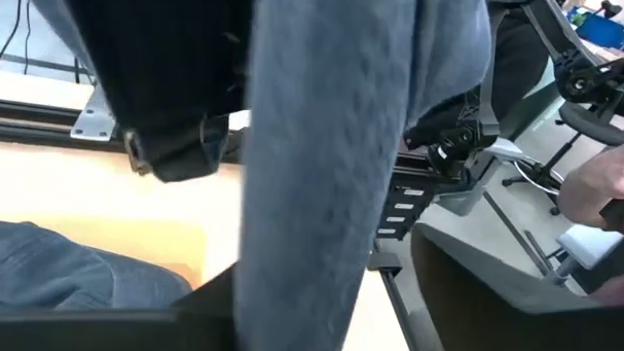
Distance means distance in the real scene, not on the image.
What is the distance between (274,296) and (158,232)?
359 millimetres

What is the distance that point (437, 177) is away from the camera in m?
0.718

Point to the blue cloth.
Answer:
(338, 141)

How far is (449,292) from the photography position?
79 mm

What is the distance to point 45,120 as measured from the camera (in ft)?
1.675

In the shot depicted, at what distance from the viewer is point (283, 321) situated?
63mm

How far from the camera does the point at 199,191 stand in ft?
1.680

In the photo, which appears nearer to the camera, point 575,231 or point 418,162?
point 418,162

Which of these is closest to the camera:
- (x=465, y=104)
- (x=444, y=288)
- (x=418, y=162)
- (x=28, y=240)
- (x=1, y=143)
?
(x=444, y=288)

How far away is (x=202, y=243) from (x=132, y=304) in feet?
0.368

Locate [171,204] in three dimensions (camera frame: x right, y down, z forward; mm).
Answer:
(-200, 41, 477)

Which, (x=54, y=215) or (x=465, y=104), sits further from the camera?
(x=465, y=104)

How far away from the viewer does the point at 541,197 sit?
2480 millimetres

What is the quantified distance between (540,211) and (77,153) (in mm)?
2712

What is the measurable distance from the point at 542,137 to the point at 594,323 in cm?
344.7

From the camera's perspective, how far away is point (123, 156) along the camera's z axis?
520 mm

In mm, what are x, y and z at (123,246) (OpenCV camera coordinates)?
(-213, 81, 380)

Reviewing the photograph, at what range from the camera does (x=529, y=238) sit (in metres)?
2.046
